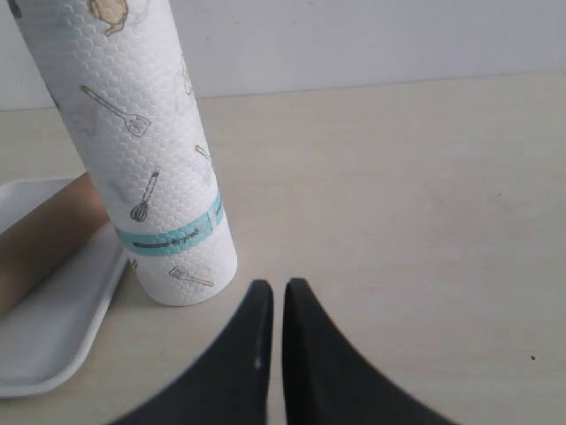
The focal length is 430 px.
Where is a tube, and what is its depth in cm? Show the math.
Location: (43, 238)
Edges: (23, 217), (61, 265)
Size in the image = √((61 - 23)² + (265 - 217)²) = 61 px
Actual size ≈ 5.2 cm
Distance = focal length · actual size / size in the image = 430 · 5.2 / 61 = 36.7 cm
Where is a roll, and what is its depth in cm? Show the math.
Location: (150, 151)
Edges: (82, 161), (197, 107)
Size in the image = √((197 - 82)² + (161 - 107)²) = 127 px
Actual size ≈ 7.9 cm
Distance = focal length · actual size / size in the image = 430 · 7.9 / 127 = 26.7 cm
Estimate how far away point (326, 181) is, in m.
0.467
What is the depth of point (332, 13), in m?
0.601
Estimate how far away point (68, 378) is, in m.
0.297
